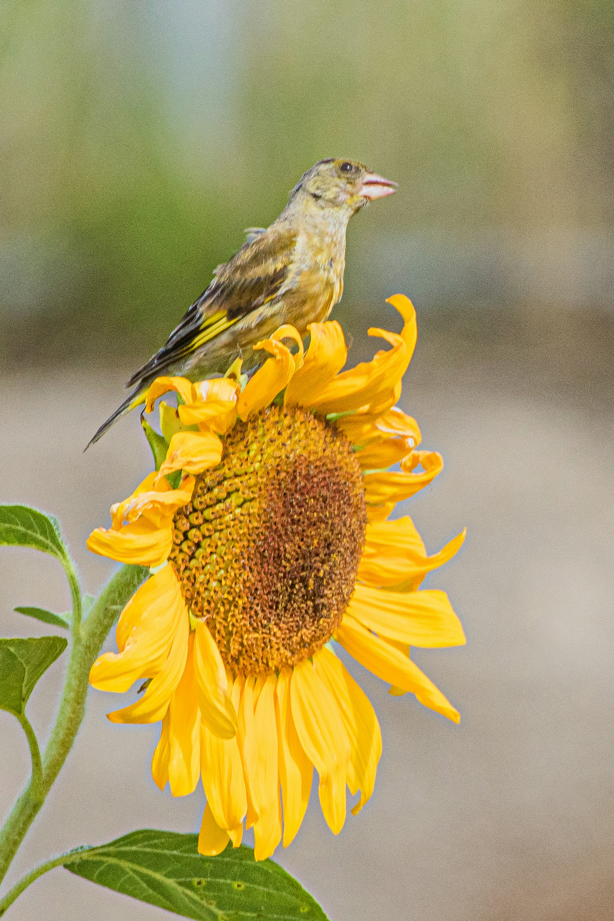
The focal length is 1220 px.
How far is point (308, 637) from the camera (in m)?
0.453
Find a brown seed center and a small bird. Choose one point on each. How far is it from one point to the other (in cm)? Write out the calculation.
Brown seed center: pixel (273, 539), depth ≈ 43.3 cm
Small bird: pixel (267, 280), depth ≈ 43.0 cm
Difference across the image ≈ 9.1 cm
Depth difference = 43.3 − 43.0 = 0.3 cm
Straight-line distance = √(difference across the image² + depth difference²) = √(9.1² + 0.3²) = 9.1 cm
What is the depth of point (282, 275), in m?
0.429
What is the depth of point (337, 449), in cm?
45.2
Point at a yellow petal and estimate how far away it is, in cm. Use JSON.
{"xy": [266, 775], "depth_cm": 43.3}
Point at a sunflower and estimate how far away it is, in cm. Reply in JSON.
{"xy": [276, 580], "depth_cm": 43.7}
